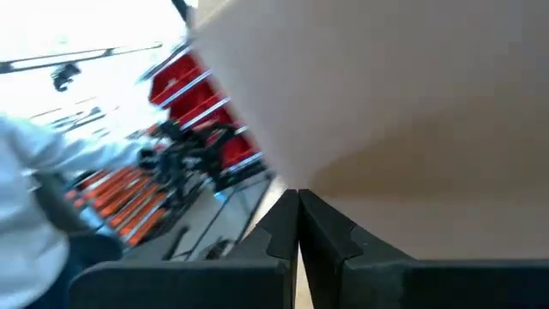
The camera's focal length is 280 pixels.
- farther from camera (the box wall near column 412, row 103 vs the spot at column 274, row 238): the box wall near column 412, row 103
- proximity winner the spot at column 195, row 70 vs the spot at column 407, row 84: the spot at column 407, row 84
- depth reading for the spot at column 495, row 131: 0.094m
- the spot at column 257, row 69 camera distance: 0.102m
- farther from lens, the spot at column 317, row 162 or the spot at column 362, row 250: the spot at column 317, row 162
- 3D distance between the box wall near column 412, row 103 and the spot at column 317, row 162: 0.040m
